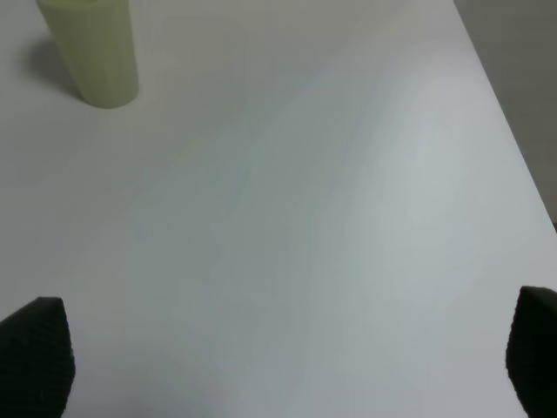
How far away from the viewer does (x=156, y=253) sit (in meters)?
0.388

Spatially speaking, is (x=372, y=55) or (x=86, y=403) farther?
(x=372, y=55)

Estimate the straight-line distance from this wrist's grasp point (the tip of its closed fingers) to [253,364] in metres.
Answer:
0.238

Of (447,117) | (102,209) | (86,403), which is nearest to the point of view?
(86,403)

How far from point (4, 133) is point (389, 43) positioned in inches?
15.09

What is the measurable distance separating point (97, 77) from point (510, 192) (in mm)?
358

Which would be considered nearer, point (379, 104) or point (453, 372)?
point (453, 372)

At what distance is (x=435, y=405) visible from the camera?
1.120 feet

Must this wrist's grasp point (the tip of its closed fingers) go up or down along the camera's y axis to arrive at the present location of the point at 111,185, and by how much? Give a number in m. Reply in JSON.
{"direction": "up", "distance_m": 0.049}

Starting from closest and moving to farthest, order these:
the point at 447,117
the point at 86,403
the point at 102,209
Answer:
the point at 86,403 → the point at 102,209 → the point at 447,117

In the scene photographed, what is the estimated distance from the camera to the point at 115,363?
0.339 m

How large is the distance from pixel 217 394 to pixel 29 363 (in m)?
0.249

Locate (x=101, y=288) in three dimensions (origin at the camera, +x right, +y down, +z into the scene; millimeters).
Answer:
(-123, 54, 368)

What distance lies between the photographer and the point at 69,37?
39.4 cm

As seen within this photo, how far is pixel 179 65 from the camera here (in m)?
0.513

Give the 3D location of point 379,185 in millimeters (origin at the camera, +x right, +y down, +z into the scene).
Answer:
(83, -21, 447)

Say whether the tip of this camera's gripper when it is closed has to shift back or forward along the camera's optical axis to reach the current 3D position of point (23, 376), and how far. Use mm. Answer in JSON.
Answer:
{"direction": "back", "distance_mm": 23}

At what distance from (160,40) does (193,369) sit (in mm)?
338

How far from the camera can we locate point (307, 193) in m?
0.434

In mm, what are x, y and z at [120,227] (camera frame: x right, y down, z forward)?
(-119, 13, 398)

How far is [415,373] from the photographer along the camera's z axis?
1.157ft

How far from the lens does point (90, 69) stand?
427 mm

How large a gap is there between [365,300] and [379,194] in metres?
0.100

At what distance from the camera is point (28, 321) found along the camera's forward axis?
102mm

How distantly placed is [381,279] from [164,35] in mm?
331

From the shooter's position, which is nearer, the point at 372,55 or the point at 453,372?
the point at 453,372

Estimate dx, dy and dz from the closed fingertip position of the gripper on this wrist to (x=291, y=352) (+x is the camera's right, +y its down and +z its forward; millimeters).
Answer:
(5, 65, 233)
